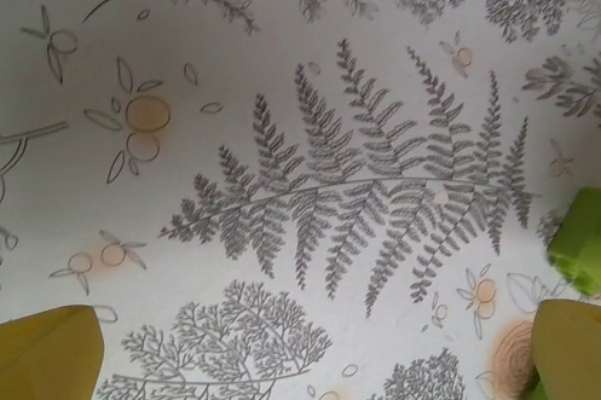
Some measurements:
- Along the approach axis only, how far from the fingertips to the green brick at <595, 241>? A rough figure will do.
- about 99 millimetres
- Give the horizontal offset in the image from the fingertips to the green brick at <595, 241>. A rough figure will do.
- right 125 millimetres
